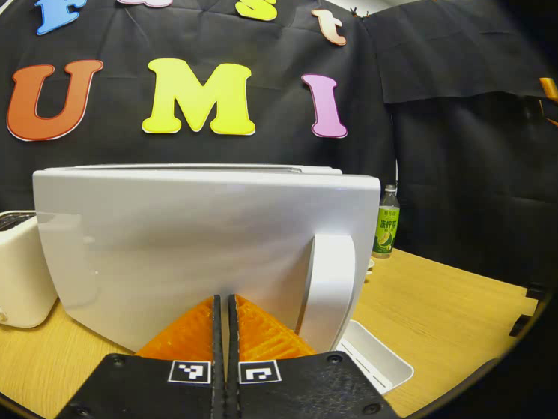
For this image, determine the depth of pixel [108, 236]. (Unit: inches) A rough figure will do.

6

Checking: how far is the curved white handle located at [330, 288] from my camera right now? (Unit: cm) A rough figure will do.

12

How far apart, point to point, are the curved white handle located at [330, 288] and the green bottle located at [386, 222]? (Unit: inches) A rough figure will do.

19

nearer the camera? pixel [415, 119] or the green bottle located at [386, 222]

green bottle located at [386, 222]

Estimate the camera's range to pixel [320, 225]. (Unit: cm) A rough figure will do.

14

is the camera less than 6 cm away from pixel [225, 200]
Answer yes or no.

no

